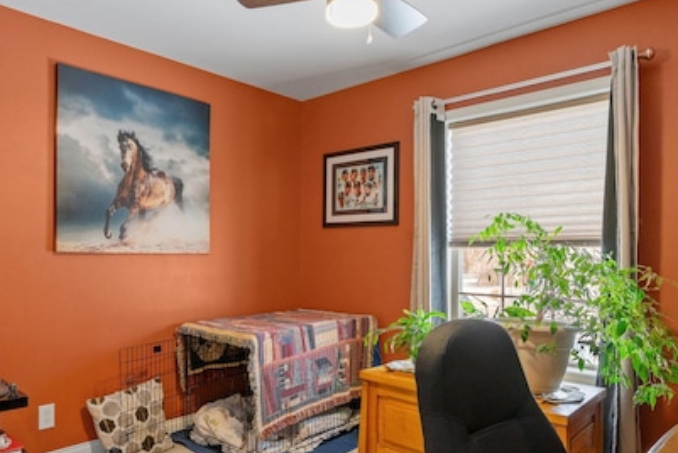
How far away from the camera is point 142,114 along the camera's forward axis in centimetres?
312

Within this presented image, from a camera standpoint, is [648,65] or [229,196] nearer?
[648,65]

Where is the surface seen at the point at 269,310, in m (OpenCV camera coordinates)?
(-0.56, 0.66, 3.96)

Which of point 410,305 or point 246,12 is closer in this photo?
point 246,12

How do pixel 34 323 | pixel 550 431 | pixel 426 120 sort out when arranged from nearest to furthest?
pixel 550 431 → pixel 34 323 → pixel 426 120

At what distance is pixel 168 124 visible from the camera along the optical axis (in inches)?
128

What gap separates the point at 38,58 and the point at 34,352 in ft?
5.19

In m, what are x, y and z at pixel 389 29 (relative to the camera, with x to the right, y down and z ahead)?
(0.20, -0.82, 2.29)

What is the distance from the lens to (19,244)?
8.34 ft

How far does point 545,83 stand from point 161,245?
243 cm

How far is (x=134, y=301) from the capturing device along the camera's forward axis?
304 cm

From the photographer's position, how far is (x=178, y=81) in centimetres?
338

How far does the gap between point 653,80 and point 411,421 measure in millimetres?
2037

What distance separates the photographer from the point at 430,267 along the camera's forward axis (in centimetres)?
330

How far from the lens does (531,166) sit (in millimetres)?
3130

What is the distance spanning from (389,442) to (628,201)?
1634 millimetres

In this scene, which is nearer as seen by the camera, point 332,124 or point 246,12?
point 246,12

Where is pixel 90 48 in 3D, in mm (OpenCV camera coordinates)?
(-1441, -1022, 2916)

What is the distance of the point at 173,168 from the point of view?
326 centimetres

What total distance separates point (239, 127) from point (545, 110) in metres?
2.00

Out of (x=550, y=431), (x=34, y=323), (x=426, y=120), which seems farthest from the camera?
(x=426, y=120)

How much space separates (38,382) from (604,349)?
9.22 feet

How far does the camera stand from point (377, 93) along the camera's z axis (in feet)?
12.5
